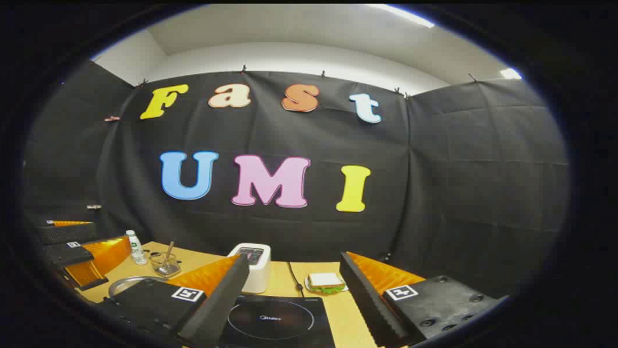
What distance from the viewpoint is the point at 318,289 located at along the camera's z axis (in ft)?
1.448

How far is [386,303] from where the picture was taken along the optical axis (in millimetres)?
58

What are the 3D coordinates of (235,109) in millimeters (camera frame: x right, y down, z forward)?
(-387, -418, 835)

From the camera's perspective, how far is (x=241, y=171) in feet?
2.617

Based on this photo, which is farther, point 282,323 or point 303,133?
point 303,133

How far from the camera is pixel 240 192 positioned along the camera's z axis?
79.2 cm

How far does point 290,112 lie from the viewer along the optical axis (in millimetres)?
864

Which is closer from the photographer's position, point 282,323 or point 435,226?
point 282,323

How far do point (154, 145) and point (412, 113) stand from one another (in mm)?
1588

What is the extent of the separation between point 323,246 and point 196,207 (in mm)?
706

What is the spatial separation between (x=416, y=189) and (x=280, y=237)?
816mm

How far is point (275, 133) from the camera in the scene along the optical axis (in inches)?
33.19

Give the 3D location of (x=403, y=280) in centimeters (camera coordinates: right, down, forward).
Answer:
(6.5, 7.3, 7.8)

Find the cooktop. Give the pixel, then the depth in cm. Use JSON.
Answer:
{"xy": [275, 321], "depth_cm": 25.8}

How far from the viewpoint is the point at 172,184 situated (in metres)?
0.733

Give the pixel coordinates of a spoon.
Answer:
(170, 247)

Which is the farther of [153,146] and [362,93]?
[362,93]

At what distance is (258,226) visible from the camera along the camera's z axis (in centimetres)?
78.9

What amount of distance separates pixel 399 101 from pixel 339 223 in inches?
39.29

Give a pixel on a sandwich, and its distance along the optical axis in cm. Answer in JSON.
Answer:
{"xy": [325, 283], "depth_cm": 45.3}
